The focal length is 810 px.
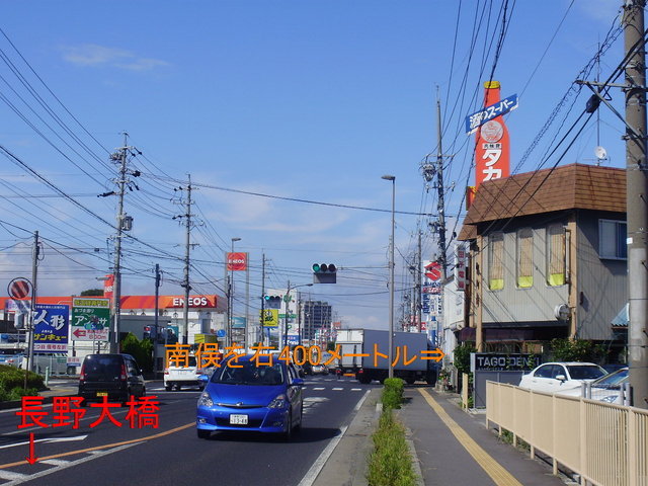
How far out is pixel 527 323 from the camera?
102 ft

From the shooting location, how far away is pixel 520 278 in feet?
103

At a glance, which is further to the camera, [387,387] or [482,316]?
[482,316]

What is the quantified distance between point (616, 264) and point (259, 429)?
18458 millimetres

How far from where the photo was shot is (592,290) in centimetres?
2902

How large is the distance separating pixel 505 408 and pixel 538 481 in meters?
5.18

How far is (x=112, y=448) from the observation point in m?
14.1

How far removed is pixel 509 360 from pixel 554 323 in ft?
12.2

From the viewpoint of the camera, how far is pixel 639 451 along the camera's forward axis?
7410mm

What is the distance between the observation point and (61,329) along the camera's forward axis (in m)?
35.4

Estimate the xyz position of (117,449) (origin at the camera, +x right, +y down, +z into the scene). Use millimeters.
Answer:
(-3554, 3554, 14047)

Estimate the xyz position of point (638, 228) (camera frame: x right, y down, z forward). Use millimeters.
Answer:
(4813, -225, 12469)

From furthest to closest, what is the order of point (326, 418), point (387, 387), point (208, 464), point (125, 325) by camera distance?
1. point (125, 325)
2. point (387, 387)
3. point (326, 418)
4. point (208, 464)

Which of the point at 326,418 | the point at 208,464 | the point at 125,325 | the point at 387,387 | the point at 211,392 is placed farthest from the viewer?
the point at 125,325

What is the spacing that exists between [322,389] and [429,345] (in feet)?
45.0

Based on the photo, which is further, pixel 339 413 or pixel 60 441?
pixel 339 413

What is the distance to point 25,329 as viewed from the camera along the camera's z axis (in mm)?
32969

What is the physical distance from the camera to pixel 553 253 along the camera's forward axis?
98.0 feet

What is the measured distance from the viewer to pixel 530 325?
1226 inches

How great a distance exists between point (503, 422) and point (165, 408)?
41.4ft

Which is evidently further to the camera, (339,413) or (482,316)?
(482,316)

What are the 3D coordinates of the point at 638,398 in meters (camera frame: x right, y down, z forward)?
(4.67, 2.31, 12.11)

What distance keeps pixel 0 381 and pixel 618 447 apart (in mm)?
24161
